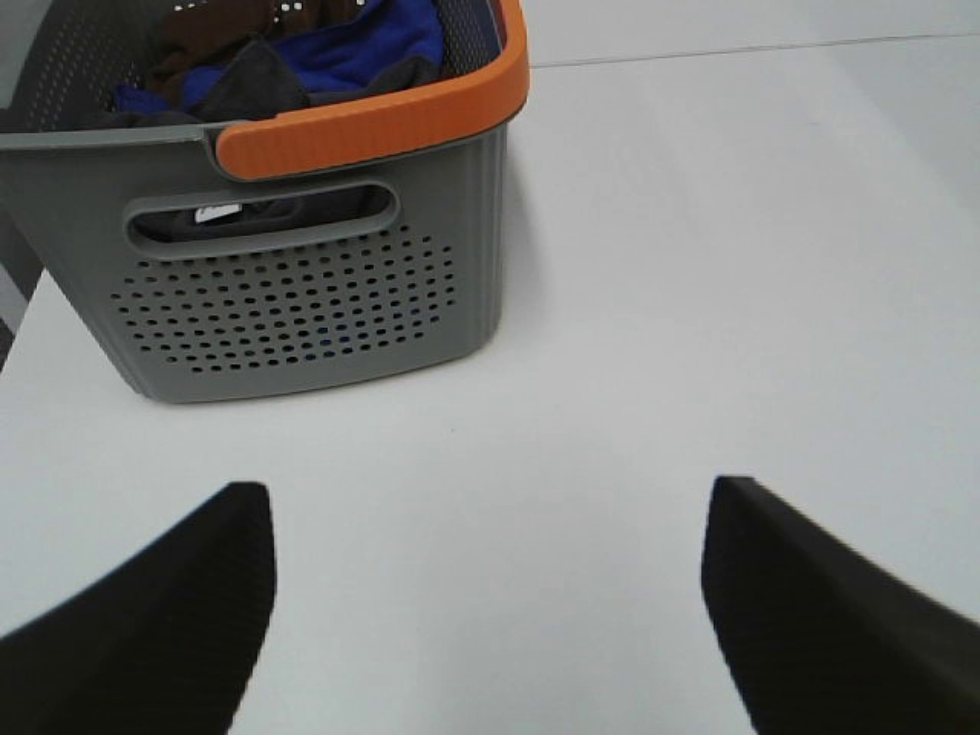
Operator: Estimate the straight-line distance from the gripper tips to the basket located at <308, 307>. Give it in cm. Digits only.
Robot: 29.3
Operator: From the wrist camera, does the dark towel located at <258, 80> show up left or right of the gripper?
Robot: left
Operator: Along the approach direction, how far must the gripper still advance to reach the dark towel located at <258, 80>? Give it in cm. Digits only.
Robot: 39.9
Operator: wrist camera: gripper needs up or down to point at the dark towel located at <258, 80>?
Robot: up
